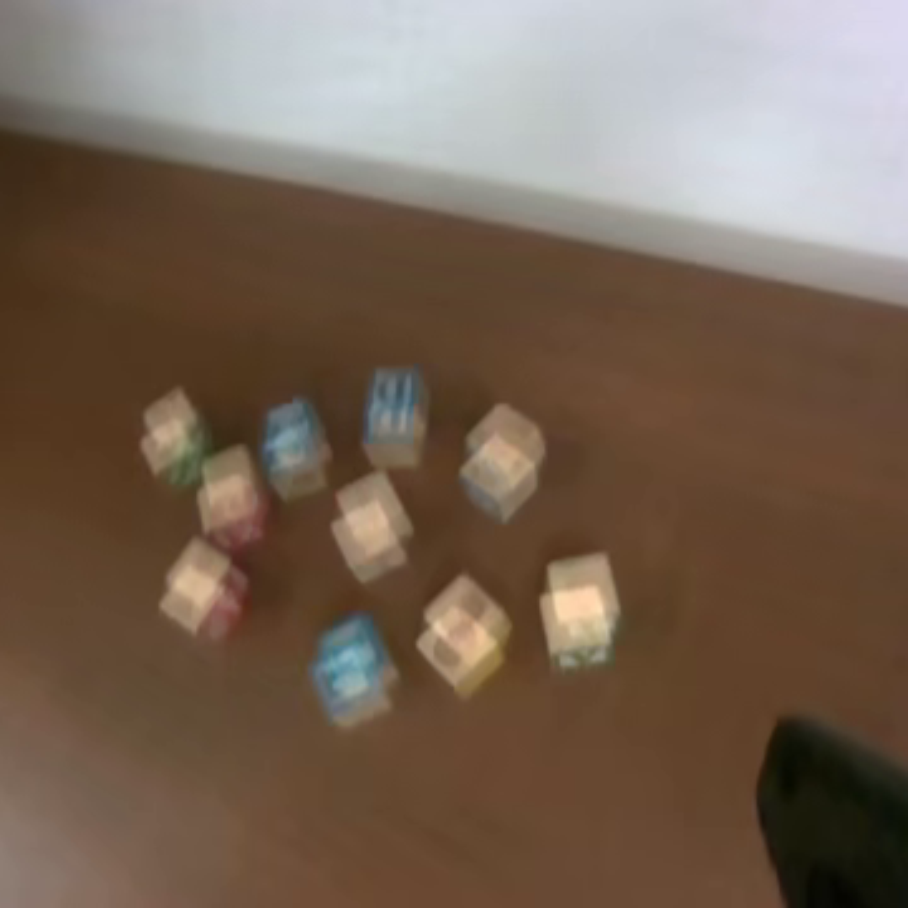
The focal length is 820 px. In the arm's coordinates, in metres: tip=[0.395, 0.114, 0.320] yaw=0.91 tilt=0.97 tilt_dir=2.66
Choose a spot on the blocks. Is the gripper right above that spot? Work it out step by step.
Blocks: pixel (374, 525)
Spot straight below the gripper: (551, 876)
Error right in the picture ≈ -0.076 m
Error up in the picture ≈ 0.171 m
Picture right, in the arm's axes = (cos(yaw), sin(yaw)) = (cos(0.91), sin(0.91)) = (0.614, 0.790)
Picture up, in the arm's axes = (-sin(yaw), cos(yaw)) = (-0.790, 0.614)
Move = error right * picture right + error up * picture up = -0.076 * (0.614, 0.790) + 0.171 * (-0.790, 0.614) = (-0.182, 0.045) m
Goal = tip + move = (0.395, 0.114) + (-0.182, 0.045) = (0.213, 0.159) m
Distance to move = sqrt((-0.182)^2 + 0.045^2) = 0.187 m
Lined up (within 0.02 m)? 0.187 >= 0.02, so no
